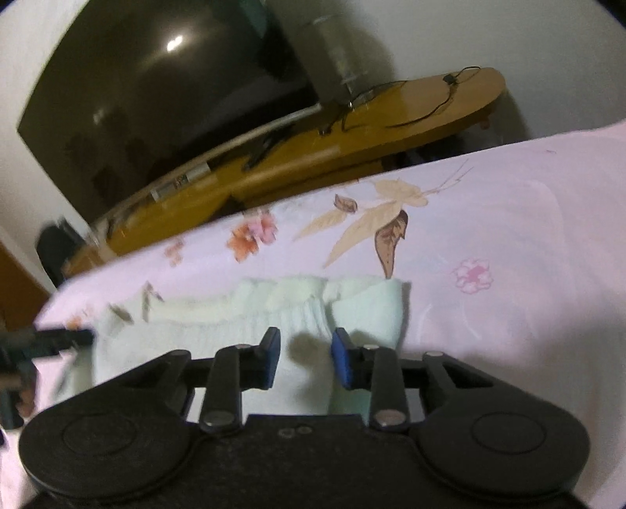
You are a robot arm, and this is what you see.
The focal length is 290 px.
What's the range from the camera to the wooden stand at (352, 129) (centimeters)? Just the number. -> 59
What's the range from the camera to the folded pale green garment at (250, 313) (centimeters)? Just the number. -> 21
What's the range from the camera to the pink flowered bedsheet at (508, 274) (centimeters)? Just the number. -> 14
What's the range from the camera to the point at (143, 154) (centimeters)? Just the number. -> 79
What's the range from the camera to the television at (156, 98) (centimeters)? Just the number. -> 64
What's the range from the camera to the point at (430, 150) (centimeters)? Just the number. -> 51
